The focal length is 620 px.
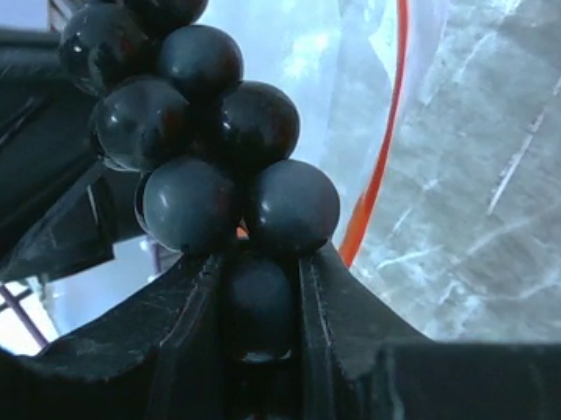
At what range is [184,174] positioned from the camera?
0.113 m

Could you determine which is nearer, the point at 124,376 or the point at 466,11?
the point at 124,376

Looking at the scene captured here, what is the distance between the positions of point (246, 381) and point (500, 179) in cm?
18.6

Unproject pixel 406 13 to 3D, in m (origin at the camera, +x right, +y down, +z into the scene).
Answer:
(0.059, -0.092, 0.280)

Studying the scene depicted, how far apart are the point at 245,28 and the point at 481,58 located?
0.178 metres

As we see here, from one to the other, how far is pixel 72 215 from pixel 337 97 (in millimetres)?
207

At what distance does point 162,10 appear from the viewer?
0.125 metres

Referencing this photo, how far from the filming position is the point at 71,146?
15.8cm

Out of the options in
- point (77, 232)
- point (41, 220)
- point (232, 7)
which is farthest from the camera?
point (77, 232)

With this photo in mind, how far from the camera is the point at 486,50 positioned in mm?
253

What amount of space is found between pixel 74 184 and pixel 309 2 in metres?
0.212

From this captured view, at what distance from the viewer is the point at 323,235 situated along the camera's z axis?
11.8 centimetres

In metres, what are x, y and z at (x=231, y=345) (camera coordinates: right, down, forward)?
(-0.009, 0.024, 0.113)

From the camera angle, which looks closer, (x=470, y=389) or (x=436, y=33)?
(x=470, y=389)

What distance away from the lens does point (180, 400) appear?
0.253 feet

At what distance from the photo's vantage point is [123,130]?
0.117 m

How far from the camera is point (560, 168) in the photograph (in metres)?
0.241
